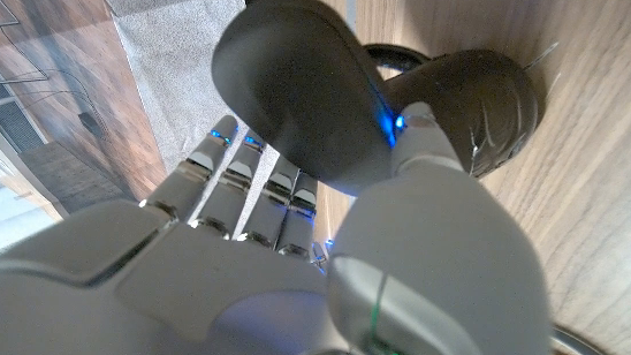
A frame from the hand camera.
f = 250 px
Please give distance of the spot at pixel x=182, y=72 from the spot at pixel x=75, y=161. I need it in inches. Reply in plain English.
I'd say 9.0 inches.
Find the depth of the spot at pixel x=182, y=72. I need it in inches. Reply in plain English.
It's about 16.7 inches away.
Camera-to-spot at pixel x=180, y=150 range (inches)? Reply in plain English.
Its depth is about 19.1 inches.
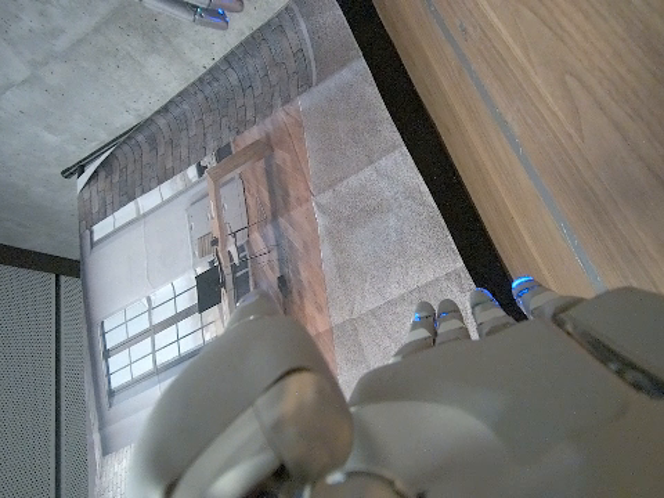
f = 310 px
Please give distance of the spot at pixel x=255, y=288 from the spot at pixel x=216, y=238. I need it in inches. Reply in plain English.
I'd say 5.8 inches.
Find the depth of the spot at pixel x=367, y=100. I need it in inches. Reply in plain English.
It's about 23.9 inches away.
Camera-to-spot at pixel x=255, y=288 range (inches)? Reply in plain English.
Its depth is about 23.4 inches.
